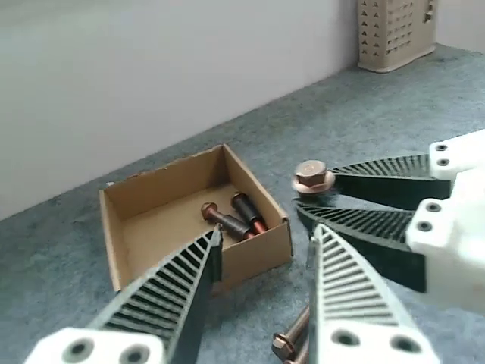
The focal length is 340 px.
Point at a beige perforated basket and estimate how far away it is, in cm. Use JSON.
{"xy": [395, 31], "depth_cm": 53.0}
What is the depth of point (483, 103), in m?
0.476
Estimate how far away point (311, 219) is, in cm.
16.3
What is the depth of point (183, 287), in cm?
9.9
